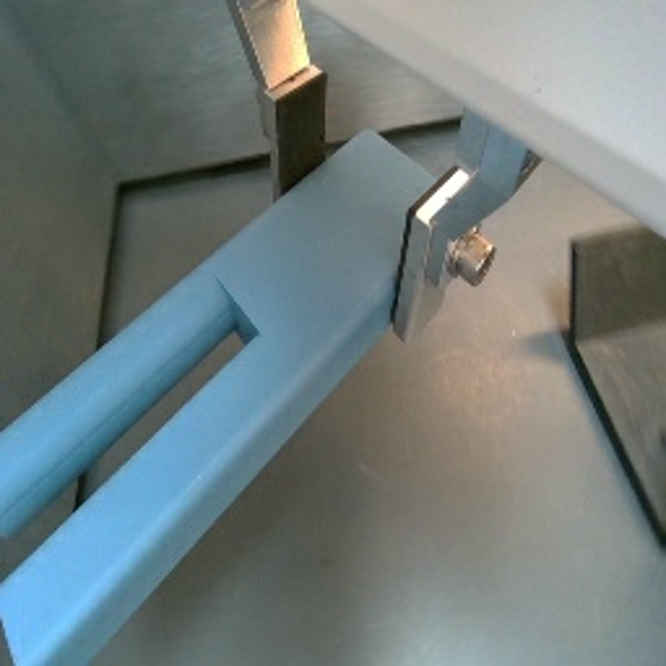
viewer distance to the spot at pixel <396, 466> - 0.191 meters
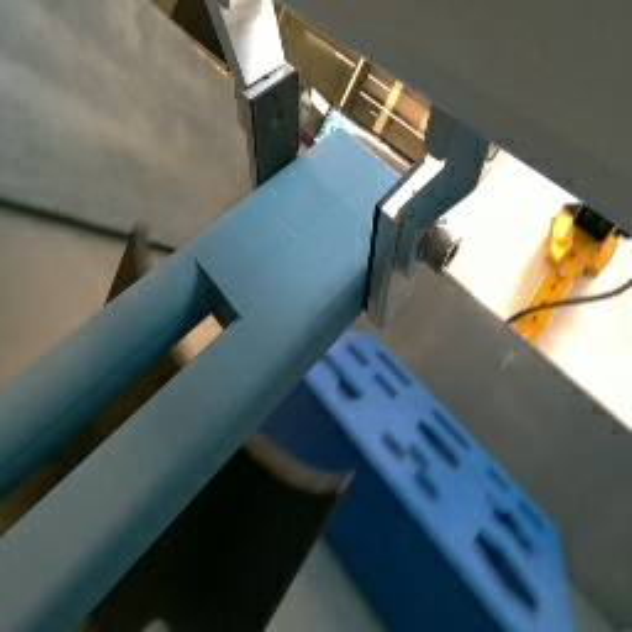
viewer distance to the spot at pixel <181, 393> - 0.152 meters
